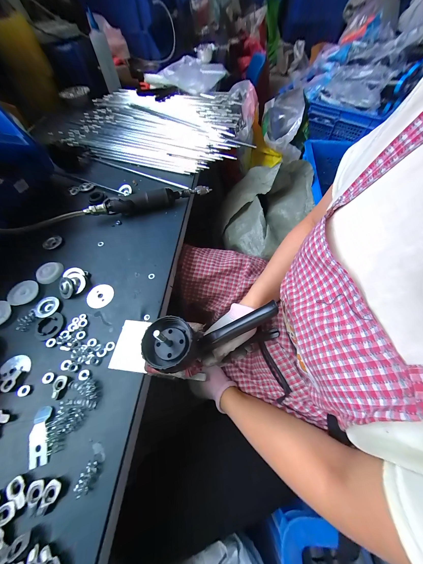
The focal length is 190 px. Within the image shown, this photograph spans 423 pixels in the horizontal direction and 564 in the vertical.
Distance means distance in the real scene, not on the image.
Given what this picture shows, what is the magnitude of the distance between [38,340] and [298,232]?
480 mm

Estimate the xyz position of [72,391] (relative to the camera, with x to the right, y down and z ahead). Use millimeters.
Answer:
(-189, 149, 257)

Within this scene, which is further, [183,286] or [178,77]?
[178,77]

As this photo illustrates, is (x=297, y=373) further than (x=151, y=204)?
No

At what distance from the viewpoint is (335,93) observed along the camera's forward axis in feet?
2.992

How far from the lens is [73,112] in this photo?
2.629ft

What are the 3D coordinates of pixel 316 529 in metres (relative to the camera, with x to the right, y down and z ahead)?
(0.135, 0.319, 0.242)

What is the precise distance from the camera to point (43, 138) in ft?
2.151

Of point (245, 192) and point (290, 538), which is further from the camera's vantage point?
point (245, 192)

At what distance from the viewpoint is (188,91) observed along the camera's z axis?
77.7 centimetres

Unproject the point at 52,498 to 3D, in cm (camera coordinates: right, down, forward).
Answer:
(-17.4, 23.7, 20.6)

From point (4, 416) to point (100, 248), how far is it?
297 millimetres

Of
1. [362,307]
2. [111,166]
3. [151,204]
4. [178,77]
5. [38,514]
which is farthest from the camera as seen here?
[178,77]

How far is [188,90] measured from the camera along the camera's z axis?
777 millimetres

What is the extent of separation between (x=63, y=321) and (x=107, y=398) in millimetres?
150

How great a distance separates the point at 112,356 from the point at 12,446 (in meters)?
0.145

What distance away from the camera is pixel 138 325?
1.007 ft

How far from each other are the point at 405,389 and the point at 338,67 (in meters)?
1.466

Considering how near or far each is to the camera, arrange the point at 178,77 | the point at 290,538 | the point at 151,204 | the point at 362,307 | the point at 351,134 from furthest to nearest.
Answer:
the point at 351,134 > the point at 178,77 > the point at 151,204 > the point at 290,538 > the point at 362,307

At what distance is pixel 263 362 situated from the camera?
32.5 cm

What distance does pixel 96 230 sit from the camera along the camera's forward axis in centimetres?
43.4

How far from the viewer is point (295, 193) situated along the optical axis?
2.030 feet

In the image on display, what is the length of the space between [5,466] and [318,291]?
0.427 m
